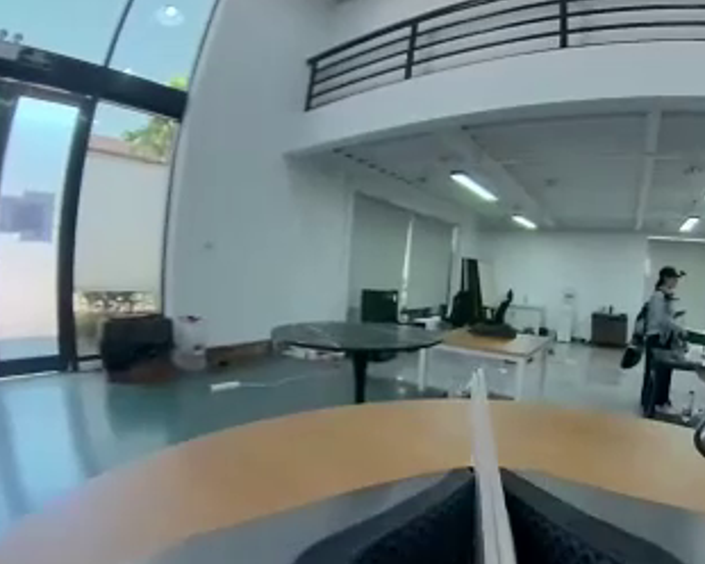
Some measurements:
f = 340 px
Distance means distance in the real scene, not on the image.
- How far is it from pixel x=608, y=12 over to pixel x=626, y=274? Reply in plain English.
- A string stretched from pixel x=608, y=12 to pixel x=626, y=274 would measure 380.3 centimeters.
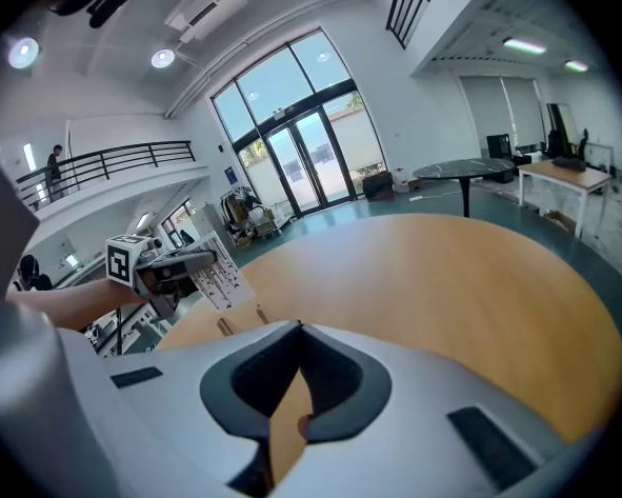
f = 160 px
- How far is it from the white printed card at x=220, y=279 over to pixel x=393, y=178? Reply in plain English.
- A string stretched from the white printed card at x=220, y=279 to pixel x=393, y=178 would measure 359.2 centimeters.
